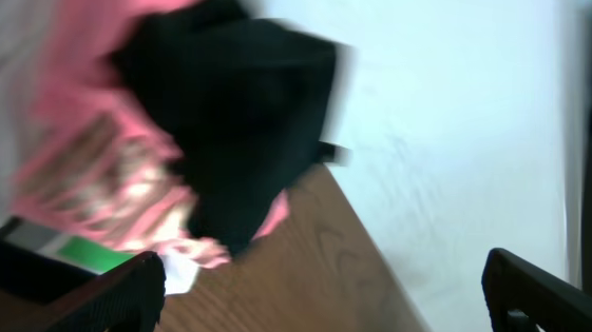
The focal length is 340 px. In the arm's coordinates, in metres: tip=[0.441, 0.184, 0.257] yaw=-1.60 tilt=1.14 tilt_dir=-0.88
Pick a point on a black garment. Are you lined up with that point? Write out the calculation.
Black garment: pixel (226, 73)
Where the gripper would land if it went straight down: (33, 234)
Error right in the picture ≈ 0.047 m
Error up in the picture ≈ 0.093 m
Picture right, in the arm's axes = (cos(yaw), sin(yaw)) = (cos(-1.60), sin(-1.60)) = (-0.029, -1.000)
Picture up, in the arm's axes = (-sin(yaw), cos(yaw)) = (1.000, -0.029)
Move = error right × picture right + error up × picture up = 0.047 × (-0.029, -1.000) + 0.093 × (1.000, -0.029) = (0.092, -0.050) m
Goal = tip + move = (0.441, 0.184) + (0.092, -0.050) = (0.533, 0.134) m
Length of the move = √(0.092² + (-0.050)²) = 0.105 m
Lined up (within 0.02 m)? 0.105 ≥ 0.02, so no
